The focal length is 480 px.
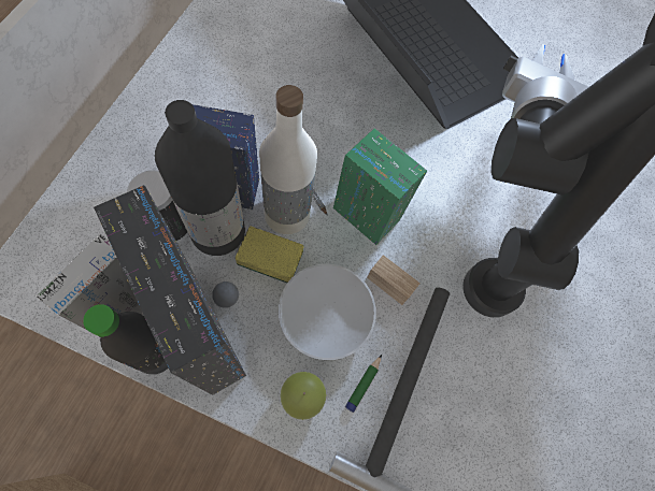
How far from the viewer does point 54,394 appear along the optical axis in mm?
1444

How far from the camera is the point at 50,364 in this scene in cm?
147.3

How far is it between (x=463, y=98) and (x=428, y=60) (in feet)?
0.340

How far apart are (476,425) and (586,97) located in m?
0.473

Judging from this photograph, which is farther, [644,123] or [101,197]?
[101,197]

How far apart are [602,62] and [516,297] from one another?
57.9 cm

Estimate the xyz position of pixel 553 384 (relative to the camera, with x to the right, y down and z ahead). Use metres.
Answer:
(0.344, 0.211, 0.734)

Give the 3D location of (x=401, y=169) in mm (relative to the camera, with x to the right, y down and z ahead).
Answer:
(101, -104, 652)

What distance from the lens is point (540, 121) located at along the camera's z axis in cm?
53.4

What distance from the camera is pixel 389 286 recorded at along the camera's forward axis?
2.401ft

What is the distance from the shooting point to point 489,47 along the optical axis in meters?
0.955

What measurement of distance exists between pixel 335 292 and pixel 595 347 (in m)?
0.420

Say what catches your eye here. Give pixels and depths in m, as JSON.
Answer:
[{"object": "bottle", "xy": [200, 179], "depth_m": 0.542}, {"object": "block", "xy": [393, 279], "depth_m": 0.727}, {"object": "laptop", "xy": [437, 46], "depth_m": 0.943}]

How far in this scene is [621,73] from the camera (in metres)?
0.436

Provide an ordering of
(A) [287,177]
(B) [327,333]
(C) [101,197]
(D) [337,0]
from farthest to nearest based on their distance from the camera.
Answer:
1. (D) [337,0]
2. (C) [101,197]
3. (B) [327,333]
4. (A) [287,177]

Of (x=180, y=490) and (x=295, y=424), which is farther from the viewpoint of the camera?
(x=180, y=490)

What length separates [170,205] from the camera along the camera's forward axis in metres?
0.665

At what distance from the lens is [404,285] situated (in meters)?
0.725
